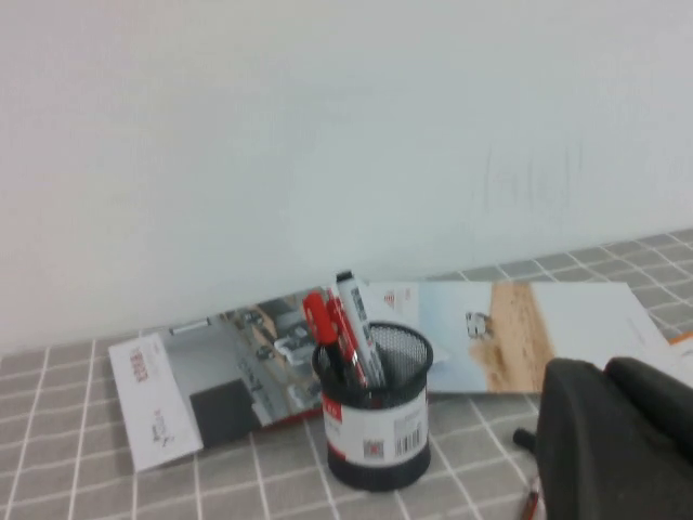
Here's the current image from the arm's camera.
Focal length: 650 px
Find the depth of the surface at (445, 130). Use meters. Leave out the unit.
0.713
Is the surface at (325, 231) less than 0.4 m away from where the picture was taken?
No.
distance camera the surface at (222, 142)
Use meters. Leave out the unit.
0.661
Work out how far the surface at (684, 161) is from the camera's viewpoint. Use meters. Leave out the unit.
0.807
